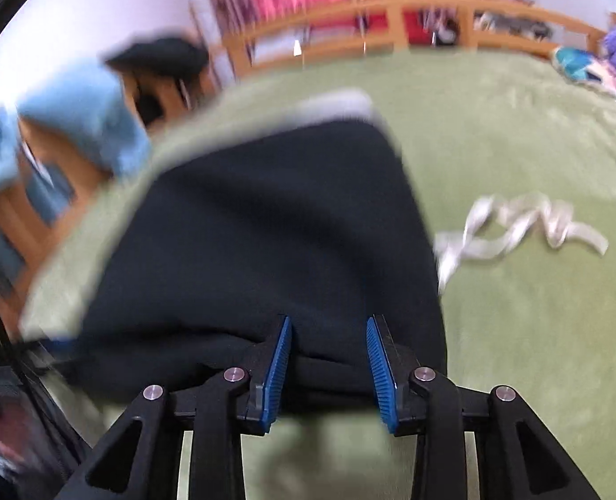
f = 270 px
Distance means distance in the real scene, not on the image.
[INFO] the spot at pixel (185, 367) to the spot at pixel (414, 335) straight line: 0.118 metres.
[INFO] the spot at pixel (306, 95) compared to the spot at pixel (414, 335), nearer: The spot at pixel (414, 335).
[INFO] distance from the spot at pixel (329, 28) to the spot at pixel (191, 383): 2.345 metres.
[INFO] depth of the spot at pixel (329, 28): 1.619 metres.
